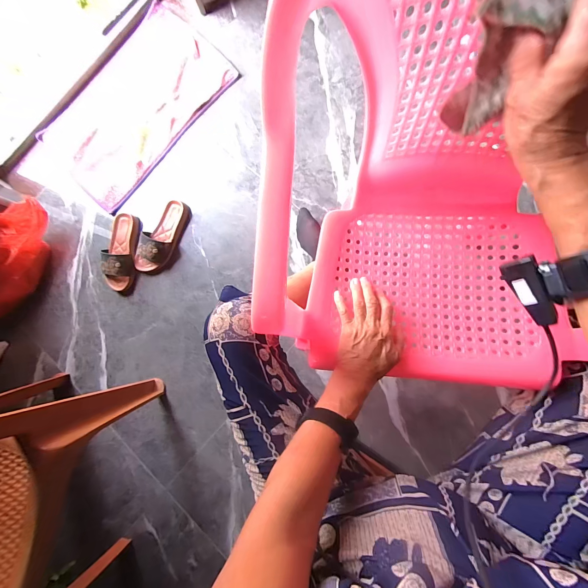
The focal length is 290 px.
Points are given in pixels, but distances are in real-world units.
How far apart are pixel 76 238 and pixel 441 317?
100.9cm

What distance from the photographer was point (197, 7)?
0.927m

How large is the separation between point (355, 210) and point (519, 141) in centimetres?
24.8

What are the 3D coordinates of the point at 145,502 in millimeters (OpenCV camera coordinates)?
(-420, 590, 832)

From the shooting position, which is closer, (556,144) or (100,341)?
(556,144)

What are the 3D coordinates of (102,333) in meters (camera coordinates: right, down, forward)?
(-0.553, 0.114, 0.847)

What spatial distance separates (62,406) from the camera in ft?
1.942

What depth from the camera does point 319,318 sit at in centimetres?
45.7

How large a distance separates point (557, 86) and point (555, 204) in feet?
0.287

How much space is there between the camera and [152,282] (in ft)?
2.738

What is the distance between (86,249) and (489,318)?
104.4 cm

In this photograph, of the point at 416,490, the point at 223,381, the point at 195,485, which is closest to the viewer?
the point at 416,490

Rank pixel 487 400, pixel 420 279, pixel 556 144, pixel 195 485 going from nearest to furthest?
pixel 556 144, pixel 420 279, pixel 487 400, pixel 195 485

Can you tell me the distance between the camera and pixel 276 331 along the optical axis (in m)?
0.312

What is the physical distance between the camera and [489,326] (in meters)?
0.449

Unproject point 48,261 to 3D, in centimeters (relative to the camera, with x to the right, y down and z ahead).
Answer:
(-74.7, -9.9, 89.4)

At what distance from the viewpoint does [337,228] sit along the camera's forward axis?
47.9 cm

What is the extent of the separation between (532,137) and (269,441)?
441 mm

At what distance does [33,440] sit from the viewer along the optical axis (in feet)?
1.778

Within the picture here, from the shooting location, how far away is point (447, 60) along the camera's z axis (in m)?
0.311

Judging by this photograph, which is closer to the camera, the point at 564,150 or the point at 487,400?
the point at 564,150

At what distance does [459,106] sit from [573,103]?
12.7cm

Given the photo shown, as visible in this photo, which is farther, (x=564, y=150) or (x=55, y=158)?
(x=55, y=158)
